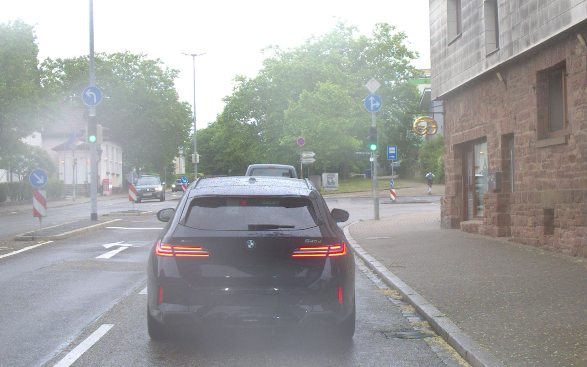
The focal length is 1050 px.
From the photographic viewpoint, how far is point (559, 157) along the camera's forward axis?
57.9 ft

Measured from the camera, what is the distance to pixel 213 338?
8.63 metres

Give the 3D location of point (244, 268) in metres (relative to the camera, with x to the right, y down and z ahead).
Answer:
(-0.39, 0.72, 8.59)

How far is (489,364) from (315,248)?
169 cm

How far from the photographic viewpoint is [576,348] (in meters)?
8.54

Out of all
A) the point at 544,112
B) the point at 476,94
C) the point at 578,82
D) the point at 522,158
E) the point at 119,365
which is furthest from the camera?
the point at 476,94

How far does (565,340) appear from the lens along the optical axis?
9.06 metres

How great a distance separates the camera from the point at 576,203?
1647 centimetres

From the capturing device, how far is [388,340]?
29.9ft

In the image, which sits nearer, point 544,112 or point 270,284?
point 270,284

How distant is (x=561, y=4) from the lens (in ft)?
54.2

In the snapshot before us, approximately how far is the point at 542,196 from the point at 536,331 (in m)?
9.10

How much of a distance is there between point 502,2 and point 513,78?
1.63m

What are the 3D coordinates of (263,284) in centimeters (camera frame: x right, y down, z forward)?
(-23, 85, 863)

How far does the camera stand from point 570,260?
16.0 metres

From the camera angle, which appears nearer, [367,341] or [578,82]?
[367,341]

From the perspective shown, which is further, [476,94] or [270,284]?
[476,94]

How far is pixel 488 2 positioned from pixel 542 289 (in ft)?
32.5

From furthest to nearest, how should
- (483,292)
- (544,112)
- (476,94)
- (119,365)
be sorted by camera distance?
(476,94) > (544,112) > (483,292) > (119,365)

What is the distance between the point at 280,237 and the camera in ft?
28.4

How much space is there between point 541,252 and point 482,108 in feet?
20.3

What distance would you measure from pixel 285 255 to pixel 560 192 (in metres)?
9.80

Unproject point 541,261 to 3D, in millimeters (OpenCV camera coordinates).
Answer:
(3841, 1253, 16120)
